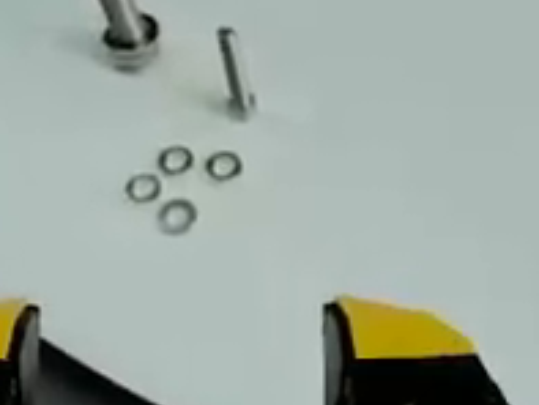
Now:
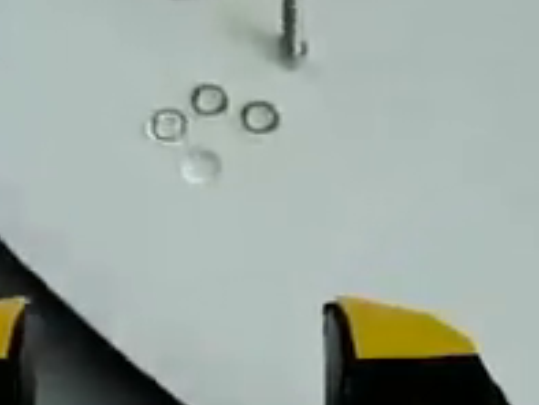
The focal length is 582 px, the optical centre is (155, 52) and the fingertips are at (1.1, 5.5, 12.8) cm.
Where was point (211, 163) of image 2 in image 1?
[186, 214]
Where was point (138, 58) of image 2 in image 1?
[101, 135]
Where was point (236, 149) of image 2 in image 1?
[207, 198]
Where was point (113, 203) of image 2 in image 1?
[102, 264]
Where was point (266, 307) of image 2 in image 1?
[258, 331]
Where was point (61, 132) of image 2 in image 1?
[44, 211]
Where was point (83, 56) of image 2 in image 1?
[54, 142]
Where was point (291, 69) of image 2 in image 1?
[244, 120]
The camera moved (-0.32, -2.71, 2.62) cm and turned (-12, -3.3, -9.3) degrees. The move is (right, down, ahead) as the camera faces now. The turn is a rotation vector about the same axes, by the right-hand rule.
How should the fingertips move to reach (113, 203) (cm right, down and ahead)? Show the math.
Same point in image 1: (102, 264)
Lens distortion: too large to triangulate
Depth by eye ≈ 25.8 cm
Right of the camera ≈ -1.9 cm
Down from the camera ≈ 6.9 cm
From the fingertips = (right, down, depth) - fingertips = (-1.9, 6.9, 25.8) - (1.1, 5.5, 12.8) = (-3.0, 1.4, 13.0) cm
Would closing now pinch that exact spot? no
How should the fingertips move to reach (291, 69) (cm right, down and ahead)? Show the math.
Same point in image 1: (244, 120)
Lens distortion: small
Without the rotation = (244, 120) rotated by (12, 3.3, 9.3) degrees = (276, 15)
Disparity in y = 15 - 69 = -54 px
Pixels from centre = 15 - 52 = -37 px
Depth = (focal length × move down - pixels from centre × move ahead) / disparity = (582 × (-2.71) - (-37) × 2.62) / (-54) = (-1577.22 - (-96.94)) / (-54) = -1480.28 / (-54) = 27.4 cm
Right of the camera = (x - centre x) × depth / focal length = (291 - 155) × 27.4 / 582 = 6.4 cm
Down from the camera = (y - centre y) × depth / focal length = (69 - 52) × 27.4 / 582 = 0.8 cm
From the fingertips = (right, down, depth) - fingertips = (6.4, 0.8, 27.4) - (1.1, 5.5, 12.8) = (5.3, -4.7, 14.6) cm
Would closing now pinch that exact spot? no
